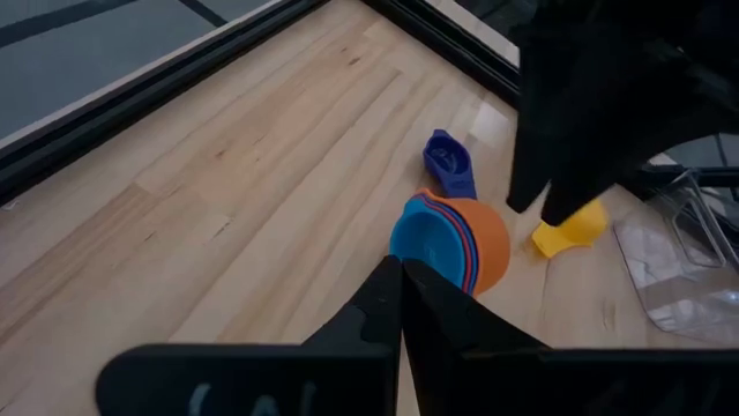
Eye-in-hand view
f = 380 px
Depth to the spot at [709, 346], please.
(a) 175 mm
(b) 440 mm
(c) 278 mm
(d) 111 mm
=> b
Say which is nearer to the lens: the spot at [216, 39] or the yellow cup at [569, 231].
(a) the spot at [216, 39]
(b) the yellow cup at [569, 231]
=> a
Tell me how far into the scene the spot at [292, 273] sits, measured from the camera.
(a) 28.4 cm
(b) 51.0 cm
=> a
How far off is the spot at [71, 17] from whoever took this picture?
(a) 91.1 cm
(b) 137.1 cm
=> b
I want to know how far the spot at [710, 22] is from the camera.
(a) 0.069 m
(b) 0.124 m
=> b
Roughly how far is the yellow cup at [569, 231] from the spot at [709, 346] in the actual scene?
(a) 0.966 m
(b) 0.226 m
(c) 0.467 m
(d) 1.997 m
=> b
